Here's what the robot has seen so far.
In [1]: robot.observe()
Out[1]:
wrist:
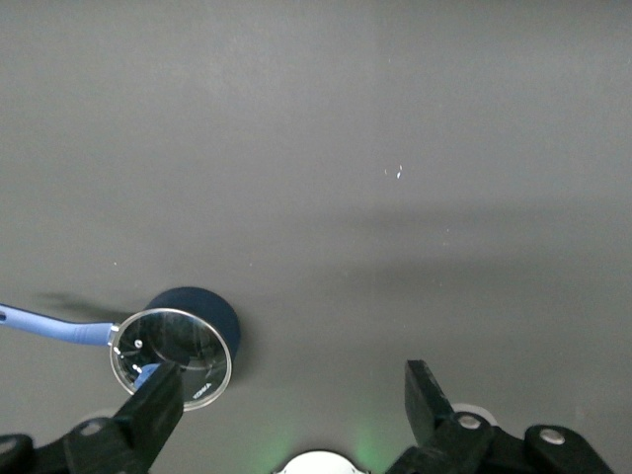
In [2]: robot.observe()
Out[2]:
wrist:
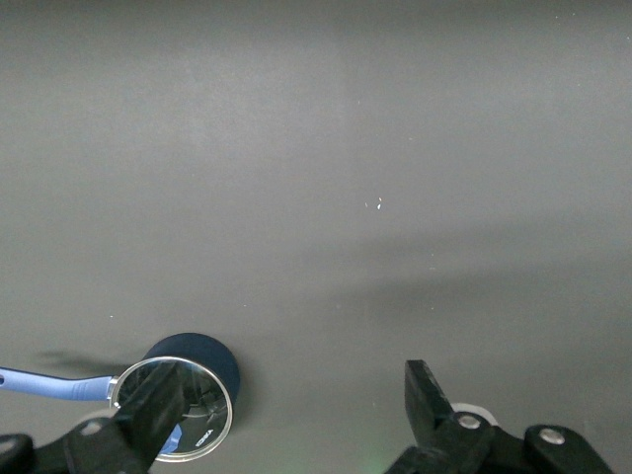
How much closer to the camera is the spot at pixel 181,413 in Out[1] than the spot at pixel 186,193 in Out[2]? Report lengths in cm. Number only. 39.9
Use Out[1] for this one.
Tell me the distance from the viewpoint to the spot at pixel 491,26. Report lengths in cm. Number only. 47.5
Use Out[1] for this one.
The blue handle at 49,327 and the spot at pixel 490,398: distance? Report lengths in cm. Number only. 69.6
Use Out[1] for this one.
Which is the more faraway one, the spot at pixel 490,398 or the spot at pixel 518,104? spot at pixel 490,398
